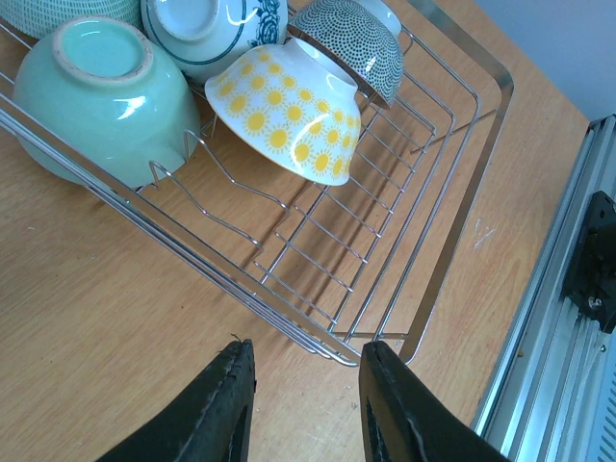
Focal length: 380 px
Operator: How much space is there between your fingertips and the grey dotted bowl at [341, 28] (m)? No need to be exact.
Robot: Approximately 0.26 m.
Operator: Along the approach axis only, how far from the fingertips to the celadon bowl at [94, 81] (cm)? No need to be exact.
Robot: 15 cm from the fingertips.
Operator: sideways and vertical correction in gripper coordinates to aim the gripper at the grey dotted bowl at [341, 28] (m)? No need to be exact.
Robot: The alignment correction needed for the grey dotted bowl at [341, 28] in the gripper frame is 0.02 m right and 0.08 m up.
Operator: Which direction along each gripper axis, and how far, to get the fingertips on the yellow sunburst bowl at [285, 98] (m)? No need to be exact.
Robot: Shift 0.01 m left, 0.04 m up and 0.16 m forward.
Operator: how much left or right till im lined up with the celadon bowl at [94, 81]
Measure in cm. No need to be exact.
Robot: Close to 12 cm left.
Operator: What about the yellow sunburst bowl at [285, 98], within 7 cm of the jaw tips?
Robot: nope
